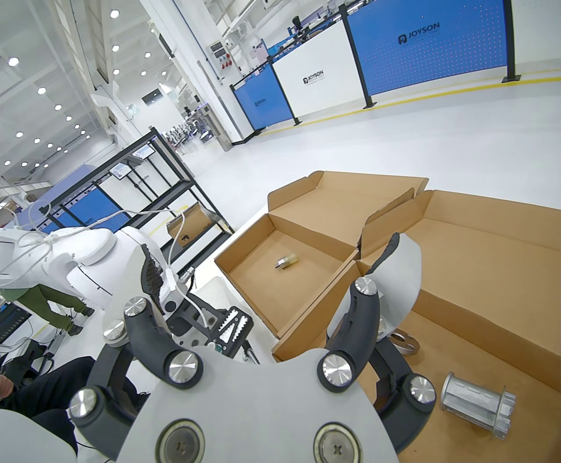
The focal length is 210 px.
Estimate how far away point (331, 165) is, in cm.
211.9
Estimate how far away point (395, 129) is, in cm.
202.4
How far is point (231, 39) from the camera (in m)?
4.328
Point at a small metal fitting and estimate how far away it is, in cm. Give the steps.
Pixel: (286, 261)
Opposite edges: (274, 267), (296, 256)
Size in the image = √((296 - 274)² + (267 - 256)²) = 25 px
Physical size ≈ 5.9 cm
Distance from the camera = focal length · physical size / size in the image = 210 · 5.9 / 25 = 49.6 cm
